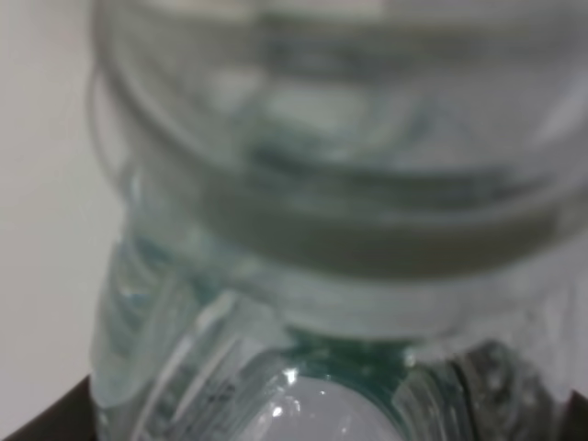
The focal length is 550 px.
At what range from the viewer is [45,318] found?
0.269 meters

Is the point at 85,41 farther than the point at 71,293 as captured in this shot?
No

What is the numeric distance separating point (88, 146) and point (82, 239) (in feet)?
0.179

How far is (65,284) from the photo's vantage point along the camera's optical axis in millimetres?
266

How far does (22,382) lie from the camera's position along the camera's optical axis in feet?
0.944

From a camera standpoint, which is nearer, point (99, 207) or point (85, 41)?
point (85, 41)

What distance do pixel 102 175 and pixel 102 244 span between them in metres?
0.049

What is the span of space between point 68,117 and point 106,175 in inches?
1.62

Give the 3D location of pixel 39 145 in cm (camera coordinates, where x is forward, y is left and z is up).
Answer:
(19.6, 8.9, 2.7)

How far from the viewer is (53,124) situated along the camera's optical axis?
0.195m

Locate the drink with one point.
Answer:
[303, 230]

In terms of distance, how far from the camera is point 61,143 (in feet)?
0.671

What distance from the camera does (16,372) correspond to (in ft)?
0.912

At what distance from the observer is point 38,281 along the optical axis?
0.806 feet

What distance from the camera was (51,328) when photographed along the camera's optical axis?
28.0 cm

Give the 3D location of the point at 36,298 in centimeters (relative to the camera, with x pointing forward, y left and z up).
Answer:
(25.2, 11.5, -3.3)

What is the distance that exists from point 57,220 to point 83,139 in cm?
4.0
